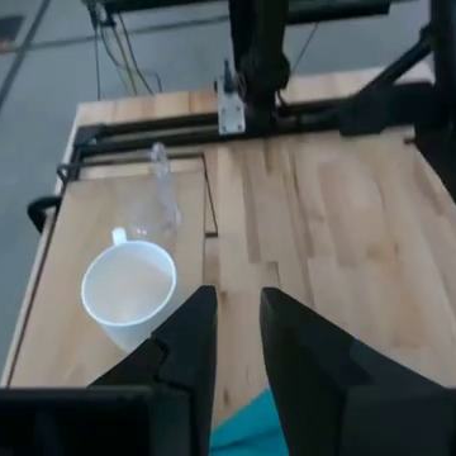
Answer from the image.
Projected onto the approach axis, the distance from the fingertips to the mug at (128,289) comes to 27.8 centimetres.
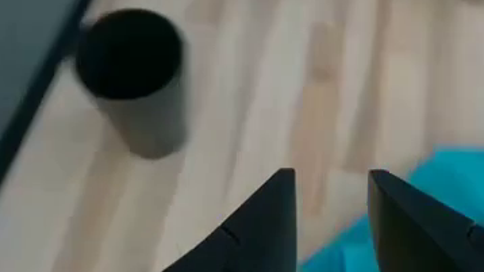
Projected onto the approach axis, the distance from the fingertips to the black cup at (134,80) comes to 25.6 centimetres.
